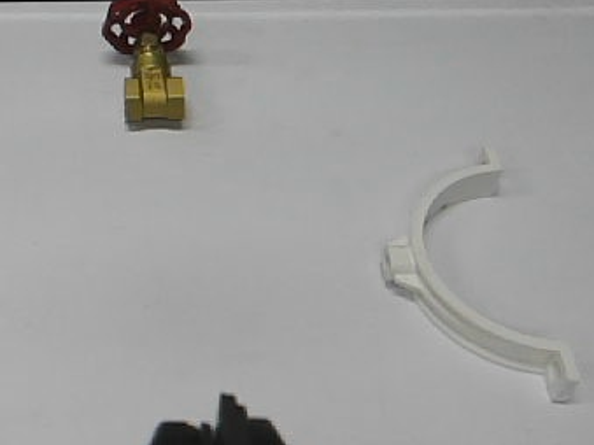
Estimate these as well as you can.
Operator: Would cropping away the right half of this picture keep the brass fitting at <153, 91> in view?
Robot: yes
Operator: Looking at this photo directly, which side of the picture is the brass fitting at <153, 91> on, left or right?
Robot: left
